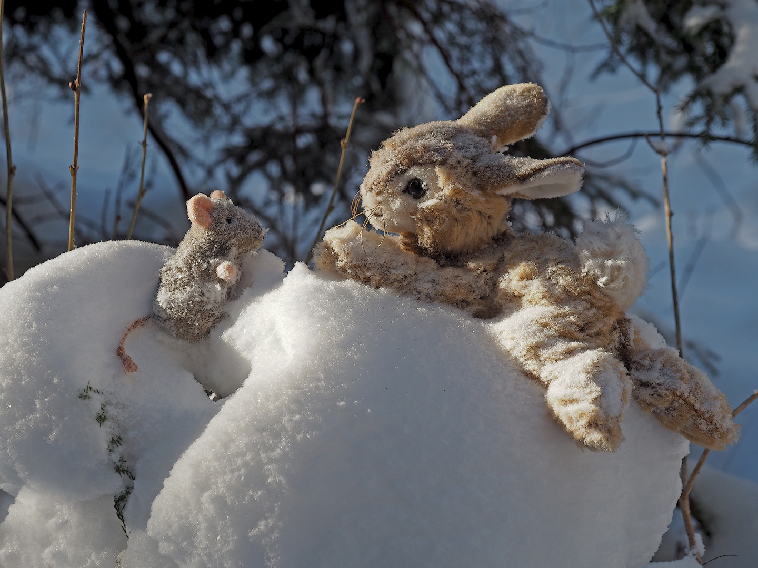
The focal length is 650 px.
Input: Tell me if the plush bunny at (524, 271) is beyond 200 mm from the camera.
Output: Yes
Input: the depth at the dry grass stem at (75, 164)? Tell me briefly.
Output: Roughly 405 mm from the viewpoint.
Input: Let me know the depth of pixel (56, 433). Answer in a sentence.
Output: Pixel (56, 433) sits about 314 mm away.
Input: What's the z-distance of pixel (285, 373) from the camera? Answer in a sentence.
Output: I'd estimate 311 mm.
Input: The plush bunny at (524, 271) is how far from the dry grass stem at (75, 164)? Tell me briefly.
Output: 283 mm or so.
Input: Any idea how far pixel (56, 433) is from pixel (285, 373)? Tell me briefly.
Output: Best guess: 116 mm.
Input: camera to pixel (455, 478) distance pls
Answer in a sentence.
Output: It's 295 mm away.
Input: Estimate the distance between the camera and pixel (270, 454). Tell me briefly.
Output: Approximately 294 mm.
